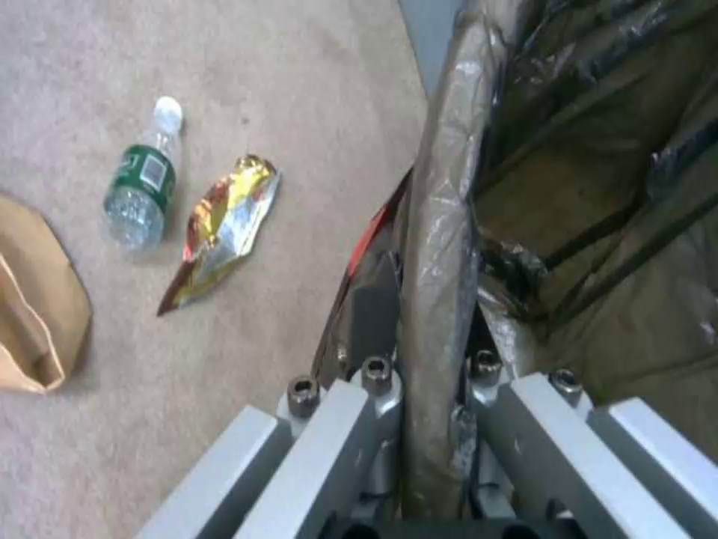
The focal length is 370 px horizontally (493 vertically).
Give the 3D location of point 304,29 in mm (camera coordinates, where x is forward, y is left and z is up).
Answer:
(646, 96, 324)

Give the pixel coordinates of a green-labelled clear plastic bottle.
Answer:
(140,196)

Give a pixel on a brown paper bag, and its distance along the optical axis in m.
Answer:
(34, 301), 0.330 m

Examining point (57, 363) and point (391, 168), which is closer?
point (57, 363)

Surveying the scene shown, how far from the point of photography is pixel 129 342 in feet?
1.240

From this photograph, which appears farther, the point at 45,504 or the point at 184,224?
the point at 184,224

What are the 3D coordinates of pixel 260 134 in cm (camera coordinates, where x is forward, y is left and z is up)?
(53.3, 14.2, 15.3)

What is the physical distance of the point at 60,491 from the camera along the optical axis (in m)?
0.320

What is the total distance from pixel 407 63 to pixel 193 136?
1.397 feet

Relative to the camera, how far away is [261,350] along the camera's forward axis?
42.4cm

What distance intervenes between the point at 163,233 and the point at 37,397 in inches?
6.59

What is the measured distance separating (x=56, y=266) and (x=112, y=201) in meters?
0.074

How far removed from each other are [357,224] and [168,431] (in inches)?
12.18

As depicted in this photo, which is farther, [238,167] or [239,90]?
[239,90]

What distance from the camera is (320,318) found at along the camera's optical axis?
1.525 feet

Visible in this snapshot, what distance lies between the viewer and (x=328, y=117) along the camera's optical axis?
593 mm

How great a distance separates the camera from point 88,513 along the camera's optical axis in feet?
1.055

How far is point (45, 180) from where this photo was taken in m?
0.403

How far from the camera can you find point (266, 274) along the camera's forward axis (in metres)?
0.460

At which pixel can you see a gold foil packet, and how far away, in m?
[223, 225], 0.430 m
